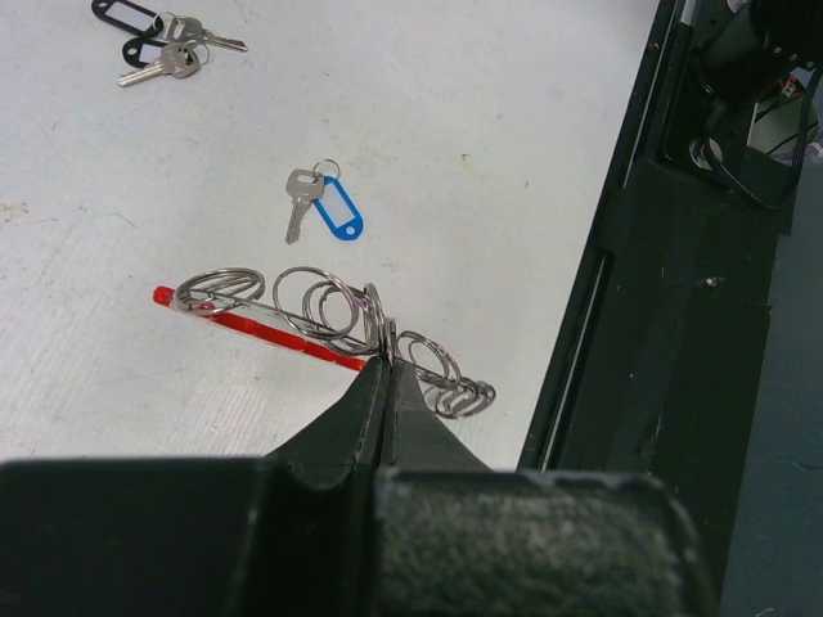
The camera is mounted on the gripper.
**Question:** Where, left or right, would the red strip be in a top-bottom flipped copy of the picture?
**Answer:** left

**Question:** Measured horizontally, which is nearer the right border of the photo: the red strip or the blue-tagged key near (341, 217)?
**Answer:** the blue-tagged key

